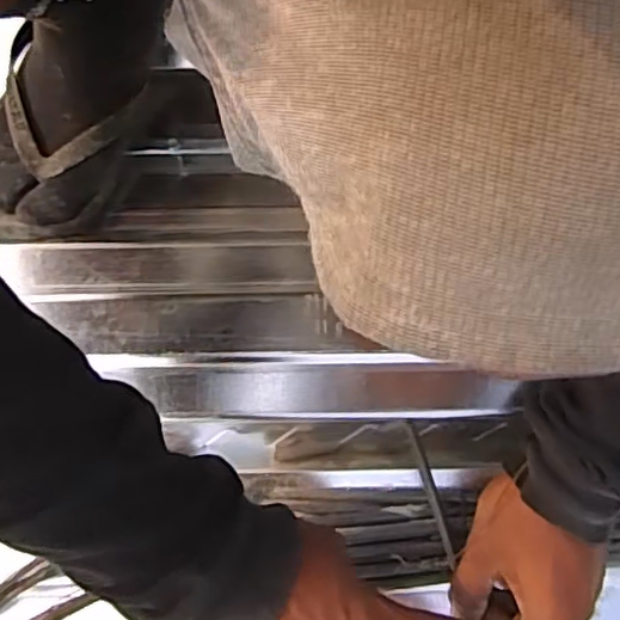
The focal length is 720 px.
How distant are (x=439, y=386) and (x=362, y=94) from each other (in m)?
0.543

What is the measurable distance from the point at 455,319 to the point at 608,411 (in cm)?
23.5

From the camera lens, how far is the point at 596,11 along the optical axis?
0.437 feet

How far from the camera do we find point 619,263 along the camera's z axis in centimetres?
14.7

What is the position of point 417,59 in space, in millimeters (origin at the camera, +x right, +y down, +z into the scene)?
(23, -53, 148)

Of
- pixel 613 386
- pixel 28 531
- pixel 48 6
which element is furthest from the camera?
pixel 48 6

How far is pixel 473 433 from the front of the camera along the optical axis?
0.468 m

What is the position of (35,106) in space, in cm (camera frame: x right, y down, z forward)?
(-19.5, -14.7, 53.6)

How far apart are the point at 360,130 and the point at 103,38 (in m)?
0.394

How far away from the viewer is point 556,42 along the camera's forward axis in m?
0.134

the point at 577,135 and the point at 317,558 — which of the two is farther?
the point at 317,558

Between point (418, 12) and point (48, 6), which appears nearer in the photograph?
point (418, 12)

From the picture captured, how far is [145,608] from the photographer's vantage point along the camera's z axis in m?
0.355

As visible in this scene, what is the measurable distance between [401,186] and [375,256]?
17 mm

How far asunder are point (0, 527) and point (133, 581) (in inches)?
2.58

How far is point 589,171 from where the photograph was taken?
0.444 feet

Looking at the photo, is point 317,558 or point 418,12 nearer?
point 418,12

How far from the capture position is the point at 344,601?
1.226ft

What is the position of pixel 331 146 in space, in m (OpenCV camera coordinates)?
(0.006, -0.041, 0.177)

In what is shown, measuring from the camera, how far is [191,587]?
34.1 centimetres

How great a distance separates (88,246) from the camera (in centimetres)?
51.4

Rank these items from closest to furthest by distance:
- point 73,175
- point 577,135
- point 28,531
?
point 577,135, point 28,531, point 73,175

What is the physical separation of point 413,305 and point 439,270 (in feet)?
0.034
